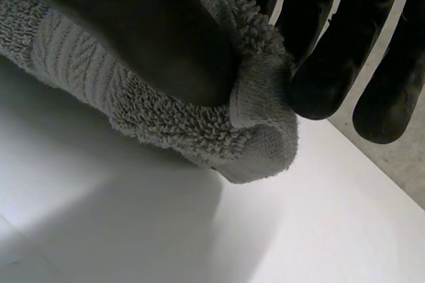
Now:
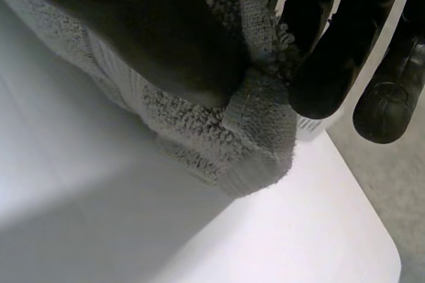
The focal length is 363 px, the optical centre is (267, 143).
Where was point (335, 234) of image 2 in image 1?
[376, 217]
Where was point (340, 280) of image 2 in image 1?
[404, 267]
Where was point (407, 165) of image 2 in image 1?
[419, 125]
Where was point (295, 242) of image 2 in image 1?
[343, 233]
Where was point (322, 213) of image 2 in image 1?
[355, 196]
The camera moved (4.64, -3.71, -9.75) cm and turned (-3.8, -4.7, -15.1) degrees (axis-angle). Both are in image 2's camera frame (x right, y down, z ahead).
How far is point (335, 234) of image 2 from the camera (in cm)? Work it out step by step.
In image 1: (376, 217)
Lens distortion: small
Corrected for the turn = (376, 217) rotated by (3.8, 4.7, 15.1) degrees = (387, 224)
Parallax in x = 387 - 335 = 52 px
Pixels from centre = 387 - 267 = 120 px
Depth = (focal length * move right - pixels from centre * move ahead) / parallax = (363 * 4.64 - 120 * (-9.75)) / 52 = (1684.32 - (-1170)) / 52 = 2854.32 / 52 = 54.9 cm
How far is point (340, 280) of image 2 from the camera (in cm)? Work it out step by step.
In image 1: (404, 267)
Lens distortion: small
Corrected for the turn = (404, 267) rotated by (3.8, 4.7, 15.1) degrees = (400, 280)
Parallax in x = 400 - 340 = 60 px
Pixels from centre = 400 - 267 = 133 px
Depth = (focal length * move right - pixels from centre * move ahead) / parallax = (363 * 4.64 - 133 * (-9.75)) / 60 = (1684.32 - (-1296.75)) / 60 = 2981.07 / 60 = 49.7 cm
